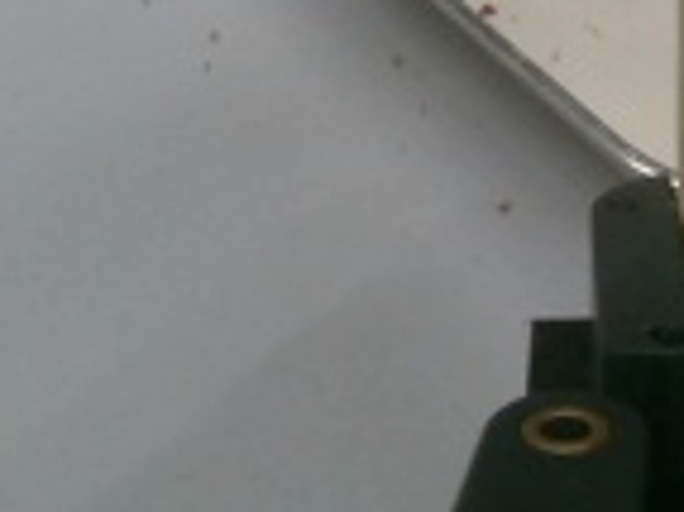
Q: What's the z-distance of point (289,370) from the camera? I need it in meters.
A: The depth is 0.147 m.
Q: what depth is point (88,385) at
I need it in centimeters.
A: Depth: 15.2 cm.
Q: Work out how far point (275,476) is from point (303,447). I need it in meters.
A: It comes to 0.005 m.
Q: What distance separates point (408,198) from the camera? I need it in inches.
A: Roughly 6.2 in from the viewpoint.
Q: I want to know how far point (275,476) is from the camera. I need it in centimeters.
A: It's about 14.1 cm away.
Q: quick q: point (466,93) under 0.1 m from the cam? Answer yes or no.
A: No
